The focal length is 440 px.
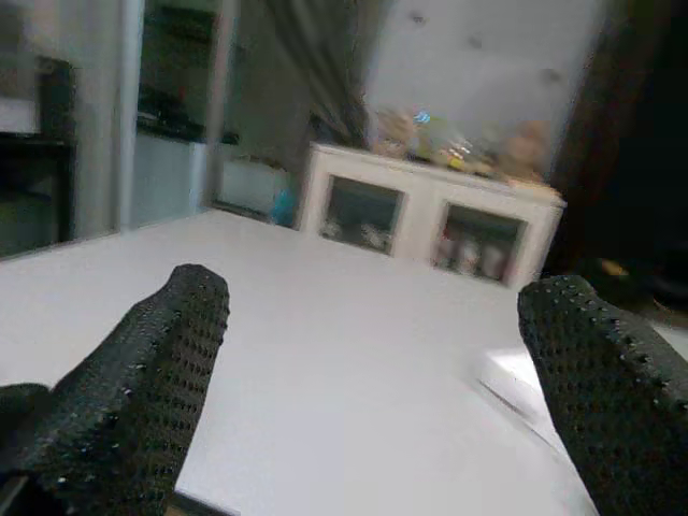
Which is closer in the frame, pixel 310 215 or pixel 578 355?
pixel 578 355

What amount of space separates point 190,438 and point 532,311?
2.95 inches

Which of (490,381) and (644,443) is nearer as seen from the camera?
(644,443)

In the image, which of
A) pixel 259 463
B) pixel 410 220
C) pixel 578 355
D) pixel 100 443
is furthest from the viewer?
pixel 410 220

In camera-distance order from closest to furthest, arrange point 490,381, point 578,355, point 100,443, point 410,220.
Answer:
point 100,443
point 578,355
point 490,381
point 410,220

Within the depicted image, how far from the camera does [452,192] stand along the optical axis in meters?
1.21

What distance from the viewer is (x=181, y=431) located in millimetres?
76

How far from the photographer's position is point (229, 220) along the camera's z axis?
92.1 centimetres

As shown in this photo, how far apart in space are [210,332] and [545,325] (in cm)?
7.1

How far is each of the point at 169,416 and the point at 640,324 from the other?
81mm

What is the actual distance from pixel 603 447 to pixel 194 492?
0.915 ft

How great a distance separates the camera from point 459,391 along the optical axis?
47.4 cm

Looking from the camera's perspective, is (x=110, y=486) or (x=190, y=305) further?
(x=190, y=305)

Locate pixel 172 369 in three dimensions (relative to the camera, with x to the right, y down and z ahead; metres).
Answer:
(-0.028, 0.019, 0.072)

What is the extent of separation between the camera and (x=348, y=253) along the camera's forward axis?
2.948 feet

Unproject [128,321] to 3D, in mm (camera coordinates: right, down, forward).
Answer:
(-36, 11, 73)

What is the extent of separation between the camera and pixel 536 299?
0.308 feet

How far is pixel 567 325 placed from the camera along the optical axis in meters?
0.08

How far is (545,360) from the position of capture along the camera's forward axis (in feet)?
0.30

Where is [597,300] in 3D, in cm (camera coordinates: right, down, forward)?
(4.8, 0.8, 8.1)

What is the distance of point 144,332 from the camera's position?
0.07 meters

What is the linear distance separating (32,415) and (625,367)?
3.36 inches
